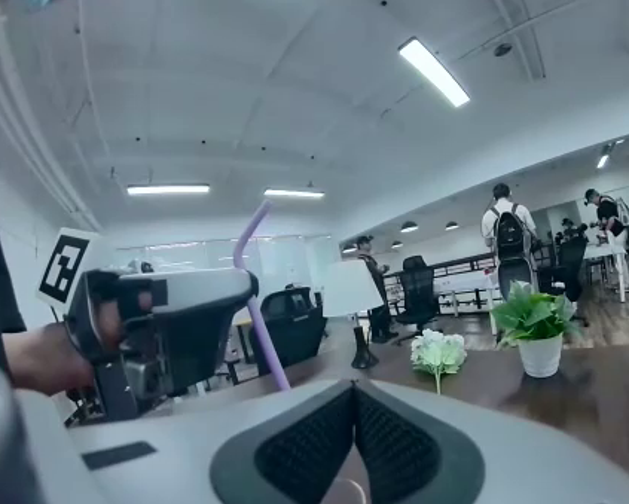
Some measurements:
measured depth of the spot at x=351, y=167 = 517 centimeters
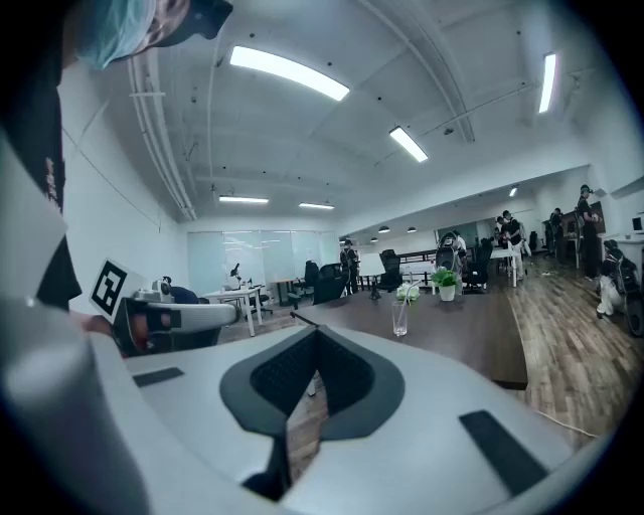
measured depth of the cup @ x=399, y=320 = 55 centimeters
